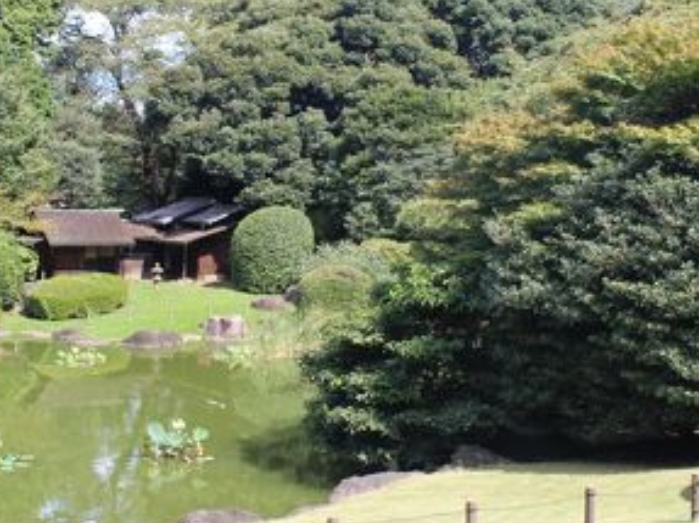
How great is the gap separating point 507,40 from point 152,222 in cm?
1451

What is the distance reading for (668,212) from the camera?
1403 centimetres

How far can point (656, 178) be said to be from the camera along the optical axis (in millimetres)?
14263

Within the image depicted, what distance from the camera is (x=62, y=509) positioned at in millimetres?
15949

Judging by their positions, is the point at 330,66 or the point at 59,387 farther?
the point at 330,66

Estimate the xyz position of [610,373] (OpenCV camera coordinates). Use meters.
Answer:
(3.26, 1.39, 14.90)

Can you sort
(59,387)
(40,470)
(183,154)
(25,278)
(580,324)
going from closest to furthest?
(580,324) < (40,470) < (59,387) < (25,278) < (183,154)

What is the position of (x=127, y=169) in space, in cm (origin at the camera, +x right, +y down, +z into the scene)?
(-914, -382, 4823)

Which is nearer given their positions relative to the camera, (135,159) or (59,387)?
(59,387)

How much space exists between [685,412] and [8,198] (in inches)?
1002

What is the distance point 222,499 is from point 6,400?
910cm

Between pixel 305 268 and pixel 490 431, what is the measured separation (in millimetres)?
19620

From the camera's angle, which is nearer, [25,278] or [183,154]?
[25,278]

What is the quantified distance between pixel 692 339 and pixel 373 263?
50.0ft

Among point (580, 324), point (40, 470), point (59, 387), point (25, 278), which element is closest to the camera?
point (580, 324)

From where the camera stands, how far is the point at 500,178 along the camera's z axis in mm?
16805

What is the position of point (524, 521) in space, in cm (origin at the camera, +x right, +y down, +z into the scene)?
(178, 264, 1216)

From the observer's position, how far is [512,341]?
52.6 ft

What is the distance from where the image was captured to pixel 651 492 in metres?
13.0

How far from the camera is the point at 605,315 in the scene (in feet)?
47.0

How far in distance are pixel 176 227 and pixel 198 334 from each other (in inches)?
412

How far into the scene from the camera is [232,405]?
2347 cm

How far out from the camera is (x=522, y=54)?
4312 centimetres
